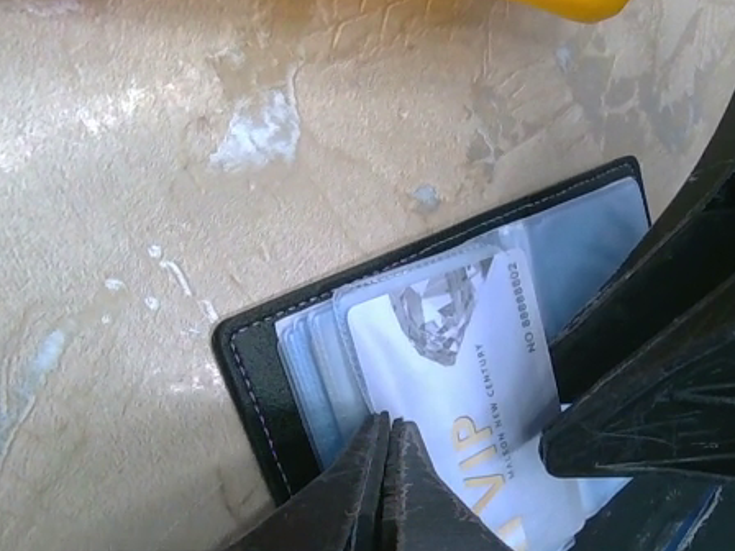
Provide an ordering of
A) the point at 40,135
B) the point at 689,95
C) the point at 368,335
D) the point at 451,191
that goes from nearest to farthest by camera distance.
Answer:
the point at 40,135, the point at 368,335, the point at 451,191, the point at 689,95

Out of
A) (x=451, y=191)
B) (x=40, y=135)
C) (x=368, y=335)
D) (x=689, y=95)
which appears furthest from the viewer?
(x=689, y=95)

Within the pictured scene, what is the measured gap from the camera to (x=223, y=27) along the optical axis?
0.140m

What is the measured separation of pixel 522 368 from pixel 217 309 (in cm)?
7.9

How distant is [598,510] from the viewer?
0.684 ft

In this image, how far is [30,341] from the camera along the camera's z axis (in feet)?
0.384

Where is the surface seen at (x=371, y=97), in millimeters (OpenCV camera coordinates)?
(1, -43, 161)

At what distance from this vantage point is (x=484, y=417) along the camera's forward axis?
0.523 ft

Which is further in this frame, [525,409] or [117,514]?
[525,409]

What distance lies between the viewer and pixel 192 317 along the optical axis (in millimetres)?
134

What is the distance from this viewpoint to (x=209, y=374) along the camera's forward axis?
135 mm

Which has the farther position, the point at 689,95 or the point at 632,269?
the point at 689,95

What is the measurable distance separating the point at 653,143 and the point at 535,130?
0.068 metres

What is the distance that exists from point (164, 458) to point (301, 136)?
7.5 cm

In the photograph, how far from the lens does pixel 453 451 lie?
0.156 metres

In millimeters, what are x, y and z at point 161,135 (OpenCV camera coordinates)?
(-40, -27, 132)

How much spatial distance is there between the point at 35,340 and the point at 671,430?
5.30 inches

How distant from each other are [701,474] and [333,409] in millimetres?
89

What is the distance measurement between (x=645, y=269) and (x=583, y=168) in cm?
6.0

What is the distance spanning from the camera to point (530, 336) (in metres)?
0.166

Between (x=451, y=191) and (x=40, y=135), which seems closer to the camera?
(x=40, y=135)

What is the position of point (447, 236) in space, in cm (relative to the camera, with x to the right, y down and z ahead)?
(2.1, -1.0, 17.1)

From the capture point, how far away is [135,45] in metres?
0.129
